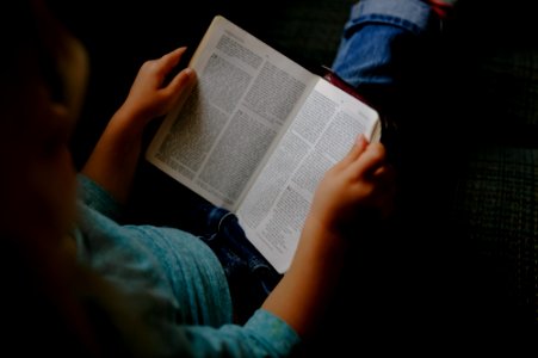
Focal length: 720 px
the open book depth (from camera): 89 cm.
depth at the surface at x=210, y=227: 91 cm.
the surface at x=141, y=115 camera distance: 89 cm.
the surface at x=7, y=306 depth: 58 cm.
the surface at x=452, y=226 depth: 90 cm.
